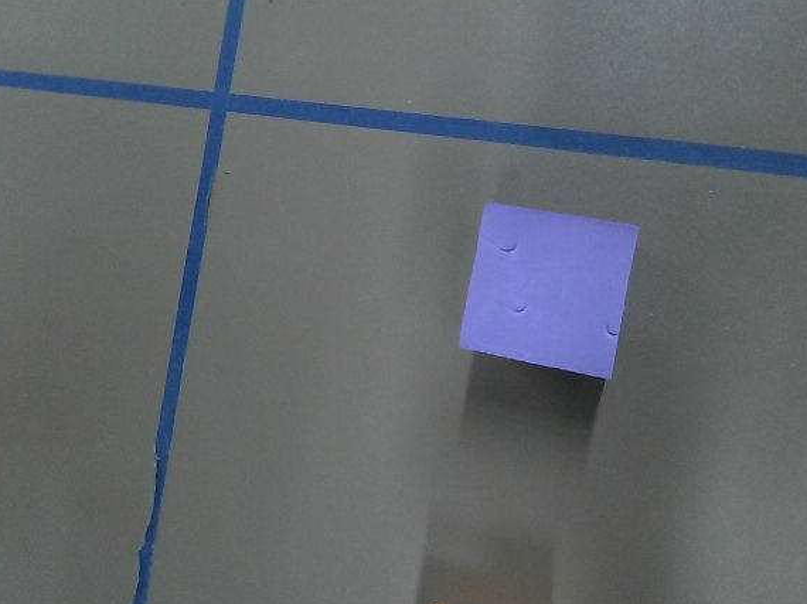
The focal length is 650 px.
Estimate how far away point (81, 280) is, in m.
0.381
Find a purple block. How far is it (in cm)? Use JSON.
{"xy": [545, 302], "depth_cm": 25.6}
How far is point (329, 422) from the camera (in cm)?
34.1
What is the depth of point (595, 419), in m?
0.308
